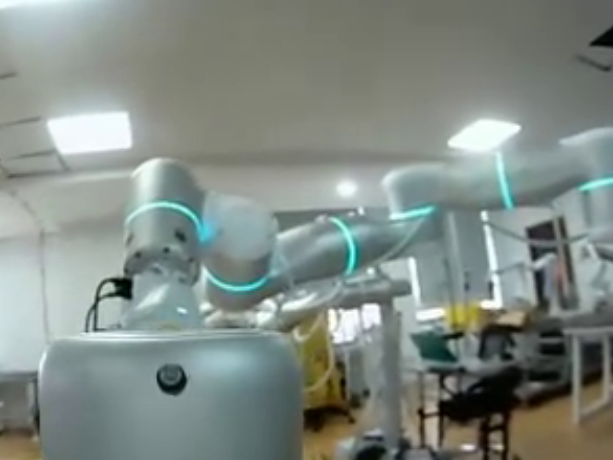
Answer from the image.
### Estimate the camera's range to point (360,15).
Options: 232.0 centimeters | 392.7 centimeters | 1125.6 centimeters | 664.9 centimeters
232.0 centimeters

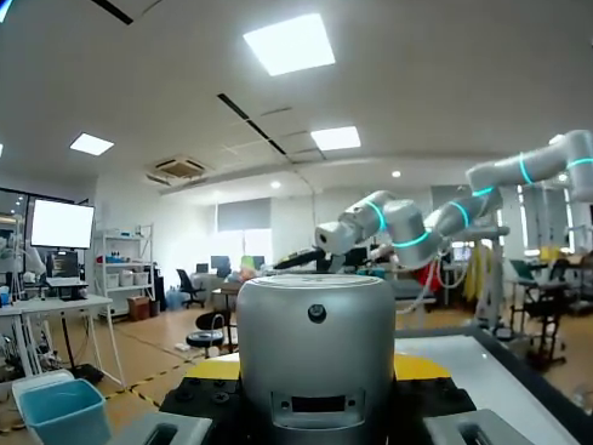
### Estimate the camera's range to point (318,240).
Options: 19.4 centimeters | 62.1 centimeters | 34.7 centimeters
62.1 centimeters

